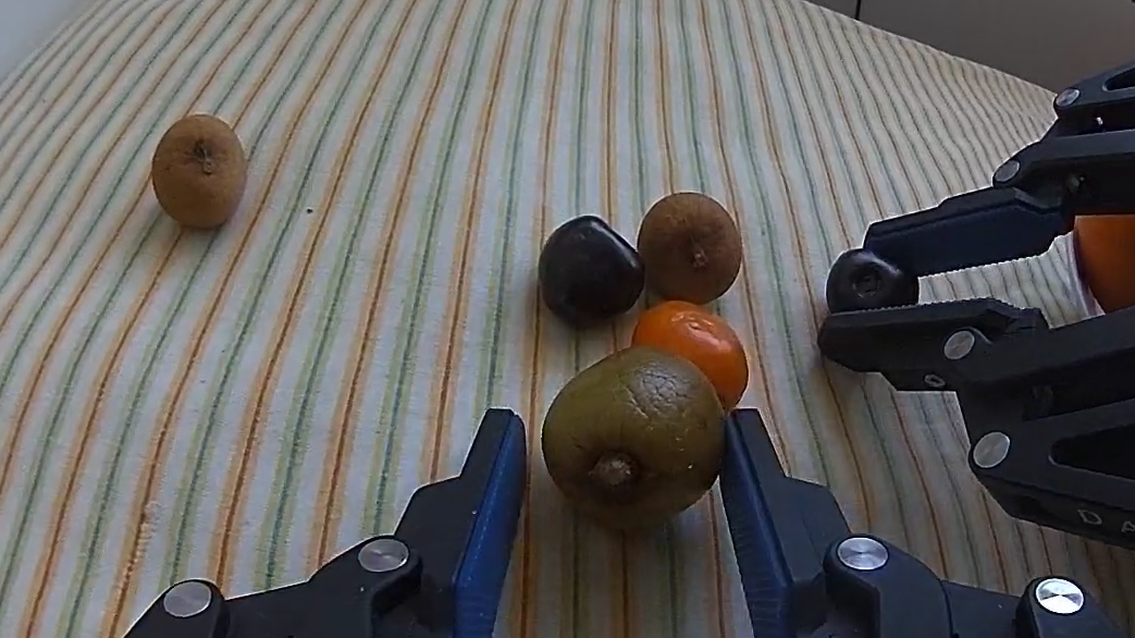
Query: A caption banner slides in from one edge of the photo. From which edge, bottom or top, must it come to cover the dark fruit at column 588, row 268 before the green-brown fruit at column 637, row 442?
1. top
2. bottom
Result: 1
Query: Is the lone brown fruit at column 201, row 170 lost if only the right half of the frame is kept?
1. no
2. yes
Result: 2
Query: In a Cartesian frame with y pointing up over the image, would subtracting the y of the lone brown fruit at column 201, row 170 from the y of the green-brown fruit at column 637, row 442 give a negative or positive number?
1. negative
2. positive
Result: 1
